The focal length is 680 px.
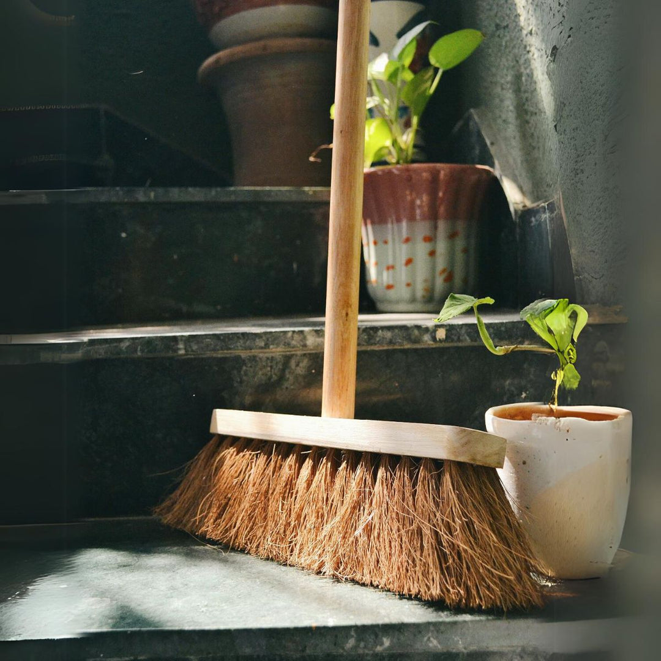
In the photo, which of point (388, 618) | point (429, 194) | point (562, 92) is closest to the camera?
point (388, 618)

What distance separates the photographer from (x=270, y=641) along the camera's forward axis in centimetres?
57

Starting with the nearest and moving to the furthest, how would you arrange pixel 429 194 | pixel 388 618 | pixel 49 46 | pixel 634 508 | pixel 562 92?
1. pixel 388 618
2. pixel 634 508
3. pixel 562 92
4. pixel 429 194
5. pixel 49 46

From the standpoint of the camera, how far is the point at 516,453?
2.15ft

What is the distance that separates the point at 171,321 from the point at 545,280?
56 cm

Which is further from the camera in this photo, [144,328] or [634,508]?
[144,328]

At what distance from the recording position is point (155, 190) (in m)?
1.05

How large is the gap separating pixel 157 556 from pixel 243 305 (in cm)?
46

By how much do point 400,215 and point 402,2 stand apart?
0.54m

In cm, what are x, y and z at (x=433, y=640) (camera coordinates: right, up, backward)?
(9, -26, -56)

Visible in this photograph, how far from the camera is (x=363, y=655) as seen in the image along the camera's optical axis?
57cm

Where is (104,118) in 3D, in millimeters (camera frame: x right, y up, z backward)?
(-444, 418, -1338)

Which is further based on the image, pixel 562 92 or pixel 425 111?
pixel 425 111

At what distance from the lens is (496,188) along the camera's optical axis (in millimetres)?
1106

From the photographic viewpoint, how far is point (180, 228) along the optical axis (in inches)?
42.2

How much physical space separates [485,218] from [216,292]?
1.49 feet

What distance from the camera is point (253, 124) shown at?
4.38ft

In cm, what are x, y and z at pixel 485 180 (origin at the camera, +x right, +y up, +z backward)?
(24, 24, -107)

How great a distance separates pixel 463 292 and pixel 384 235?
0.15 m

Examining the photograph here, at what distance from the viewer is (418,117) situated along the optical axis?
109 centimetres

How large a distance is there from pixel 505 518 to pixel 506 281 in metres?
0.56

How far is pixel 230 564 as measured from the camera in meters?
0.72

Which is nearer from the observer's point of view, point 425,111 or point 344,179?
point 344,179
